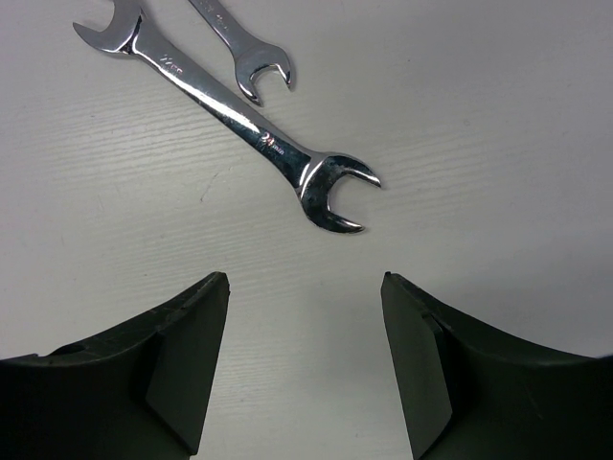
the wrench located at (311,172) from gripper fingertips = 0.093 meters
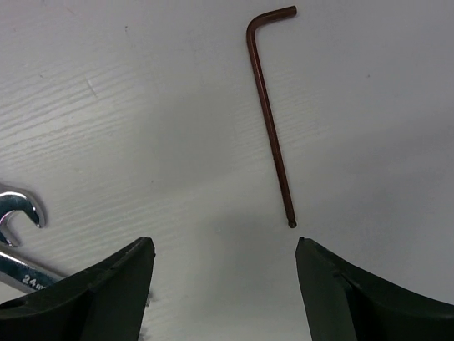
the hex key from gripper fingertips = 0.134 meters
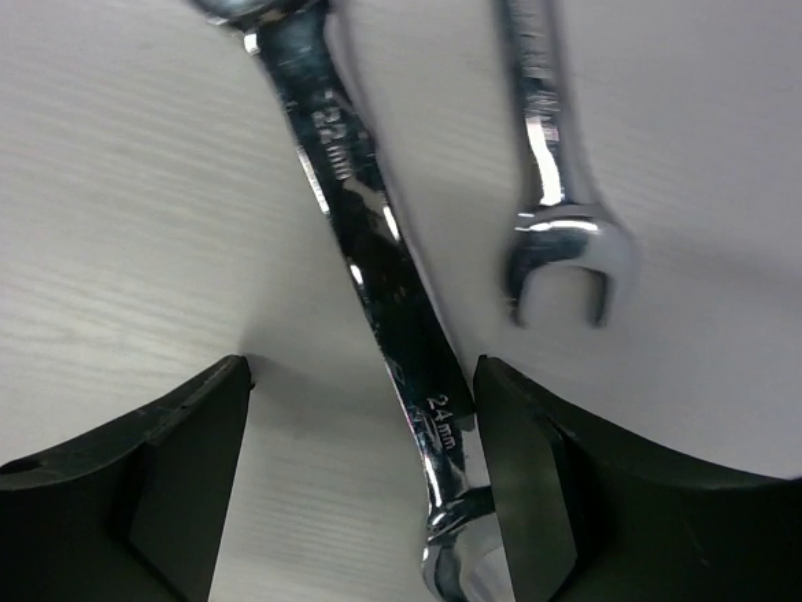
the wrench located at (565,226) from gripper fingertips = 0.065 meters
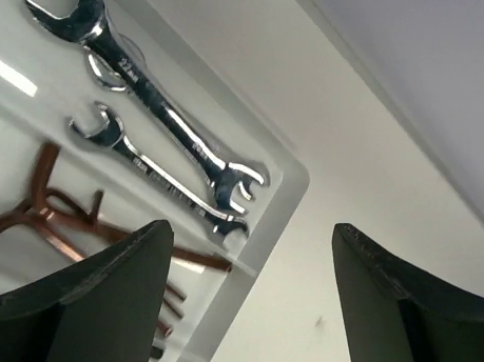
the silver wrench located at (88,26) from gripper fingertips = 0.193 meters
